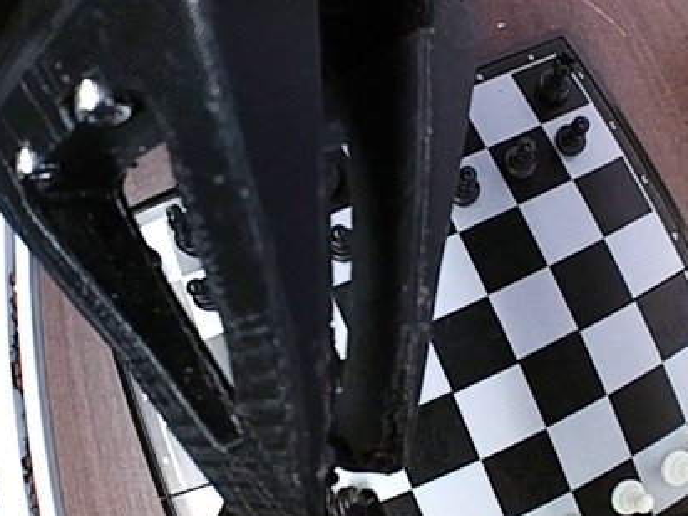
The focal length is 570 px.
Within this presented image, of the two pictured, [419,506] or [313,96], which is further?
[419,506]

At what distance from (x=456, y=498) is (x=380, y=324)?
0.569 feet

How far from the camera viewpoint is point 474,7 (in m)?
0.302

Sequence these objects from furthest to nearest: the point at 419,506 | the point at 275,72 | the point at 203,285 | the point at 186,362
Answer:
the point at 203,285, the point at 419,506, the point at 186,362, the point at 275,72

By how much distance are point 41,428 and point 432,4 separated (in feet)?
0.941

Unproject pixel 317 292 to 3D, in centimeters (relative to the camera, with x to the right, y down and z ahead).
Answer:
(-0.3, 0.4, 6.4)

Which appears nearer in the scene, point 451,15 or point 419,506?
point 451,15

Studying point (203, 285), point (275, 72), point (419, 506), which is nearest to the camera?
point (275, 72)

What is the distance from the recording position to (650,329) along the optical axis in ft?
0.776

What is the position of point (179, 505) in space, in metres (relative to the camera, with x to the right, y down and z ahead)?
(-0.073, 0.114, 0.237)

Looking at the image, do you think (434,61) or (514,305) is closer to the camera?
(434,61)

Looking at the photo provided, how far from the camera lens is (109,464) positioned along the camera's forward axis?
25.9 centimetres

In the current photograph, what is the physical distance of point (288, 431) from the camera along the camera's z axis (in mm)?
66

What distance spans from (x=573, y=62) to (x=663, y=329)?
14.2cm

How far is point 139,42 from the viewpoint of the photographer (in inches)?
1.98

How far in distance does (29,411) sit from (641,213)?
33.0cm

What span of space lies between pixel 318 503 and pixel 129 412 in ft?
0.732

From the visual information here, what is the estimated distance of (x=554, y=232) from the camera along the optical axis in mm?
251

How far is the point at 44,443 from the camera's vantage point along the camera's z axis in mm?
264

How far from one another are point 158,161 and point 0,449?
0.187m

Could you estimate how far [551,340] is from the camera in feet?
0.787

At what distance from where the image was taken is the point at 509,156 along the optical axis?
0.257 meters

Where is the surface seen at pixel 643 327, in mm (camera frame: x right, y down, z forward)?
(138, 34, 237)
